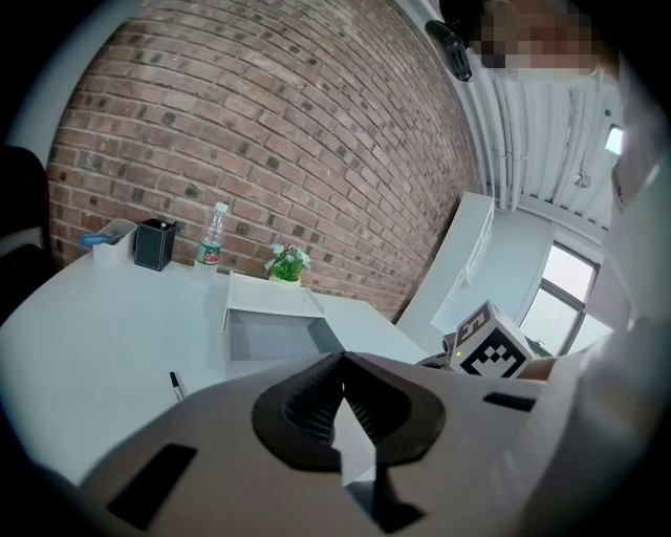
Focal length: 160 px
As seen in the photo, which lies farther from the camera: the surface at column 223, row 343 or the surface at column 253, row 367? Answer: the surface at column 223, row 343
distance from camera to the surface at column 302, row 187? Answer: about 20.5 in
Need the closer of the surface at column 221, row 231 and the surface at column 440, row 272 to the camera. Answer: the surface at column 221, row 231
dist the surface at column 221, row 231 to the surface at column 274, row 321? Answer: about 11.0 in
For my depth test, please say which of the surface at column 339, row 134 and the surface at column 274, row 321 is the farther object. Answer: the surface at column 339, row 134
